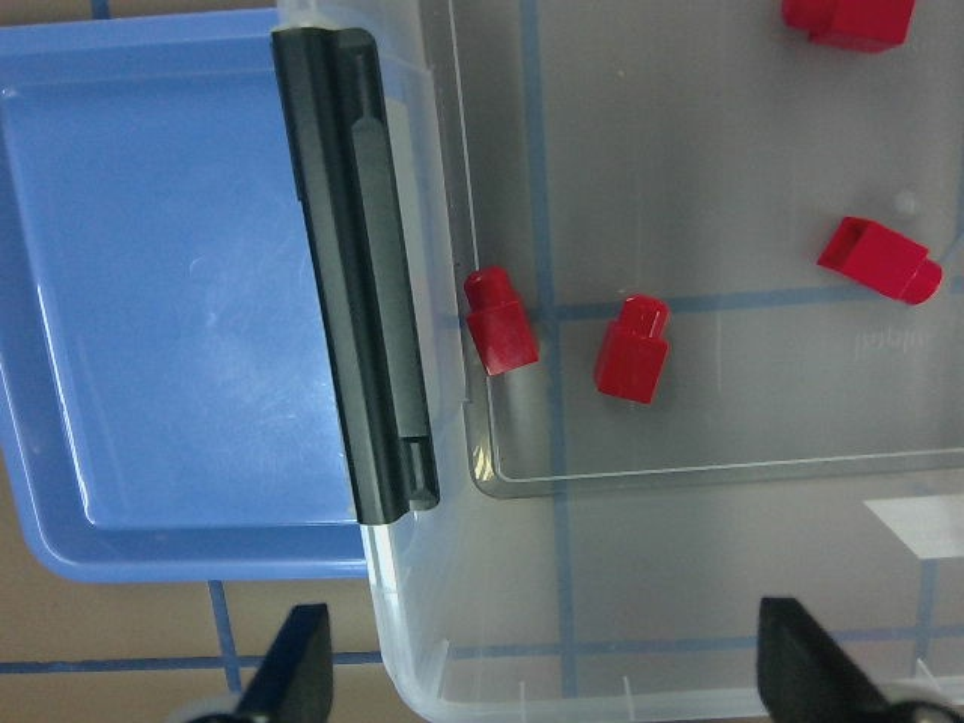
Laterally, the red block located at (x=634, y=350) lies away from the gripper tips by 68 mm right.
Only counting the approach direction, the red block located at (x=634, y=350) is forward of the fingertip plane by 231 mm.
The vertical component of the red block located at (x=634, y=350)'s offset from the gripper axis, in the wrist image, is 40 mm up.
